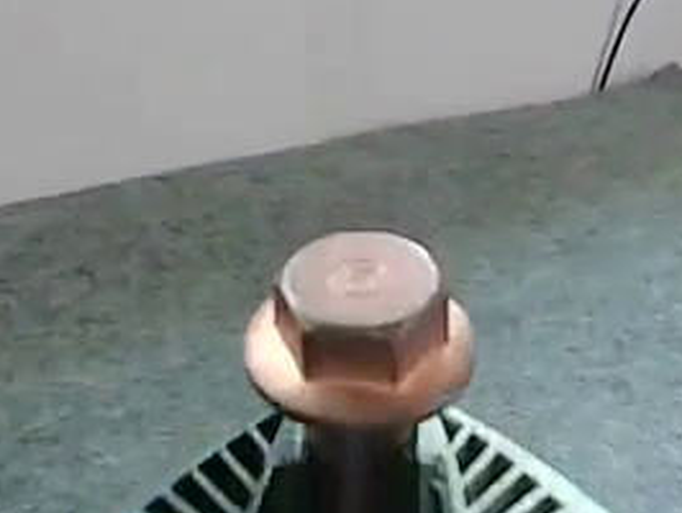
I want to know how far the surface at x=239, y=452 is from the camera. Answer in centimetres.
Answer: 11.8 cm
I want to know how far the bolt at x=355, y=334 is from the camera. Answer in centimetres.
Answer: 10.4 cm
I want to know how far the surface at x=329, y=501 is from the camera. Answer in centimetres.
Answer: 11.6 cm
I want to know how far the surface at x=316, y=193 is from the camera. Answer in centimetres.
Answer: 51.8 cm
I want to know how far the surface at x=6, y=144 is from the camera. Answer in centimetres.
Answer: 45.7 cm
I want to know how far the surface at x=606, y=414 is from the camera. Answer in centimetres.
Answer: 41.0 cm
